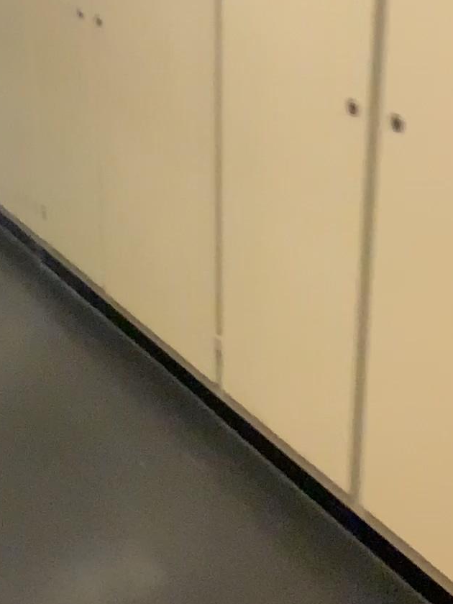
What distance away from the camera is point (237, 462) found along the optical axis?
2.82m

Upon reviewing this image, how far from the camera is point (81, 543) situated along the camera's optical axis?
8.19 feet

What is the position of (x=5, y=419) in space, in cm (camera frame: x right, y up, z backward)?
(-58, -31, -300)

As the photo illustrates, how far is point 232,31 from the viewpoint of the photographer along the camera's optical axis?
8.16ft

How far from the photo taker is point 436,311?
204 cm

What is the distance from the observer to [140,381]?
10.5 feet

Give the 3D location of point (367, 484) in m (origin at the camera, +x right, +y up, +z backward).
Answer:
(0.28, -0.37, -2.35)

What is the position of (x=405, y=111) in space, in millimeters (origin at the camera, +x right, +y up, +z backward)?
(304, 326, -2014)

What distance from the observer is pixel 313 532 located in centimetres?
254

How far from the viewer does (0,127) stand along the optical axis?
4061mm

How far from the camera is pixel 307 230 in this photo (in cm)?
237

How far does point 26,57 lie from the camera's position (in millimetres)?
3688
